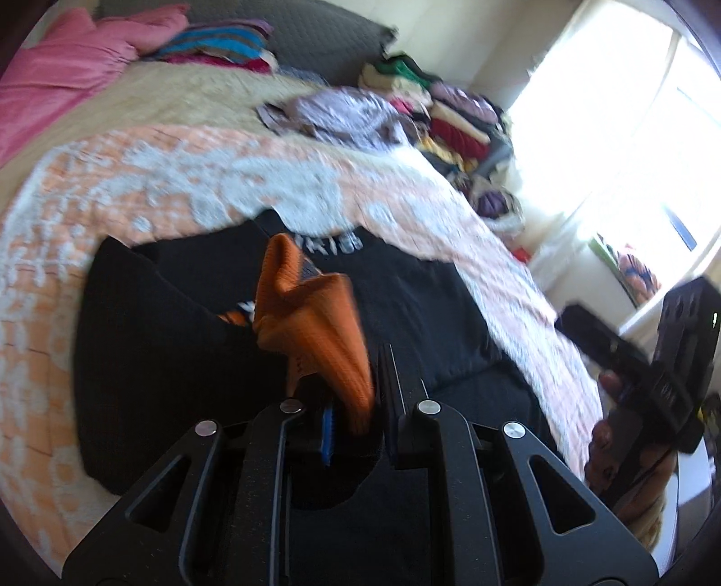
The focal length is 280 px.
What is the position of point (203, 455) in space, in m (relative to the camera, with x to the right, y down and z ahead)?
(-0.040, 0.043, 0.054)

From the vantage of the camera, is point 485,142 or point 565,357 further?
point 485,142

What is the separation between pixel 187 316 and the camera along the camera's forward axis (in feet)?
0.534

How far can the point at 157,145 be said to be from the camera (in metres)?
0.298

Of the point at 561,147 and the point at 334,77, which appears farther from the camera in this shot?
the point at 334,77

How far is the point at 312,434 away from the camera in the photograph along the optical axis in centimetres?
7.0

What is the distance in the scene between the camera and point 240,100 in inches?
24.80

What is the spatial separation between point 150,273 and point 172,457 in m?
0.161

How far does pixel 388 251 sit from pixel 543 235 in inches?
64.92

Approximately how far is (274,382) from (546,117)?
217.8 centimetres

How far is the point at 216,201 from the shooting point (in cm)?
29.0

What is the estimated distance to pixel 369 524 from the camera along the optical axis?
13.0cm

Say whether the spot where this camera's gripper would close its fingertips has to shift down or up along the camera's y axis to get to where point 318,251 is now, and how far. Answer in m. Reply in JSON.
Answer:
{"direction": "up", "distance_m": 0.073}

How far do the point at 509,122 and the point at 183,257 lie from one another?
90.44 inches

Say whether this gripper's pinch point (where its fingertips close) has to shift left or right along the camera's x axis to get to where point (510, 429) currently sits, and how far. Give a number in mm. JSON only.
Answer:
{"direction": "right", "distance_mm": 44}

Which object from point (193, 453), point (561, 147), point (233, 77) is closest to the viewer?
point (193, 453)

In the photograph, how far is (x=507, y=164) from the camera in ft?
5.486

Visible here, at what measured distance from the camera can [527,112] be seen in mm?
1458

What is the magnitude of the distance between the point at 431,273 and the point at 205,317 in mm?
277

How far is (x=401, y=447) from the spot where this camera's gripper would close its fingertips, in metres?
0.067

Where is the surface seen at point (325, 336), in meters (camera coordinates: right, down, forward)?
(-0.011, 0.016, 0.090)

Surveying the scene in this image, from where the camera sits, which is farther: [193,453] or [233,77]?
[233,77]

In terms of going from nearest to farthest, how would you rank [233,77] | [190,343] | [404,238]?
[190,343] → [404,238] → [233,77]

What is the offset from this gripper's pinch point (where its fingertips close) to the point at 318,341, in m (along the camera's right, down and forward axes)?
(-0.013, -0.017, -0.043)

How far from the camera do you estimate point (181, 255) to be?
0.202 m

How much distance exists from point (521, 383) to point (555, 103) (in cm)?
202.8

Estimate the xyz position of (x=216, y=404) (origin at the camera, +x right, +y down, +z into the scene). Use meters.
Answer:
(-0.085, 0.069, 0.139)
